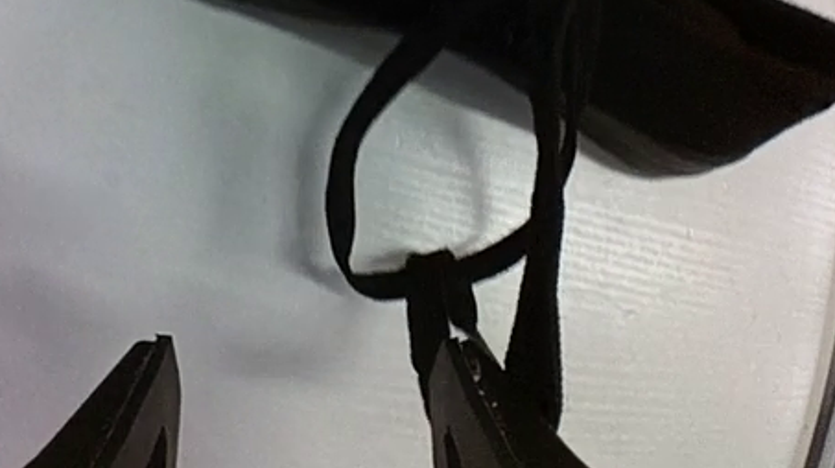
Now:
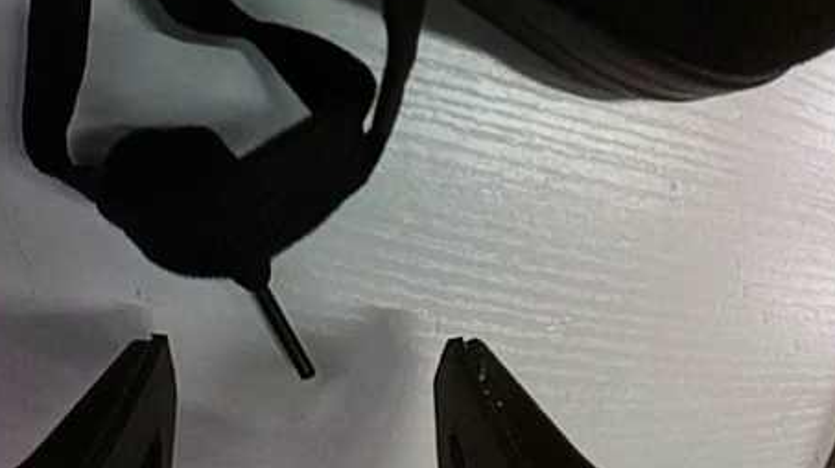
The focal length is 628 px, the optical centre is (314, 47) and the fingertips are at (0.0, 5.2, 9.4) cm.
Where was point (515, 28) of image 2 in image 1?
[606, 141]
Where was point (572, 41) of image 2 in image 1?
[638, 146]
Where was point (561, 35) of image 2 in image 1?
[632, 143]
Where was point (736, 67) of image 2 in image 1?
[717, 151]
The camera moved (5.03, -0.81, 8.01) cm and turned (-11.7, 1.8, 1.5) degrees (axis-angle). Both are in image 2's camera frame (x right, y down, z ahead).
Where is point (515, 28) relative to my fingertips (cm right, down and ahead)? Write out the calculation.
In image 1: (606, 141)
Lens distortion: too large to triangulate
Estimated depth ≈ 10.4 cm
Right of the camera = (x - centre x) * depth / focal length = (515 - 314) * 10.4 / 628 = 3.3 cm
Down from the camera = (y - centre y) * depth / focal length = (28 - 47) * 10.4 / 628 = -0.3 cm
From the fingertips = (right, down, depth) - fingertips = (3.3, -0.3, 10.4) - (0.0, 5.2, 9.4) = (3.3, -5.5, 1.0) cm
Would the fingertips close on that exact spot? no
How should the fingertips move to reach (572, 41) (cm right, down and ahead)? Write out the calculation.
In image 1: (638, 146)
Lens distortion: too large to triangulate
Estimated depth ≈ 9.3 cm
Right of the camera ≈ 4.1 cm
Down from the camera ≈ -0.1 cm
From the fingertips = (right, down, depth) - fingertips = (4.1, -0.1, 9.3) - (0.0, 5.2, 9.4) = (4.1, -5.3, -0.1) cm
Would the fingertips close on that exact spot? no
